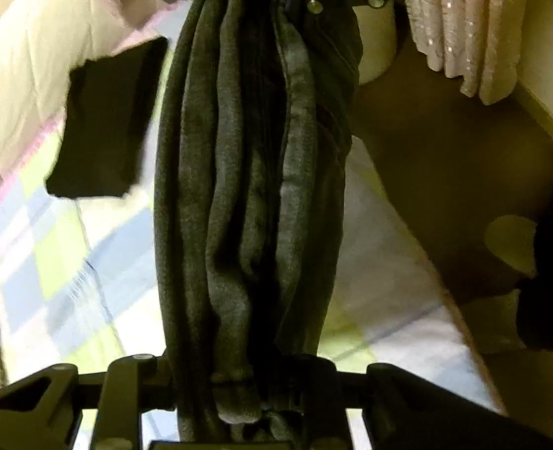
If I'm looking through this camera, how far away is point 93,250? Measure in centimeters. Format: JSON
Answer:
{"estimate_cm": 59.6}
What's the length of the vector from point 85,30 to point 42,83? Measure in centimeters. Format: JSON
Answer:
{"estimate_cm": 17.0}
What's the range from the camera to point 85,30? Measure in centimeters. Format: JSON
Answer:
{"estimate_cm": 65.8}
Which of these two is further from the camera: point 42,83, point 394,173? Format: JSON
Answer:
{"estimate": "point 394,173"}
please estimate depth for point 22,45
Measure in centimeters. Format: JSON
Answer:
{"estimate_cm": 61.9}
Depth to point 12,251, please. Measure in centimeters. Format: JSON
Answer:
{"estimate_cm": 72.3}
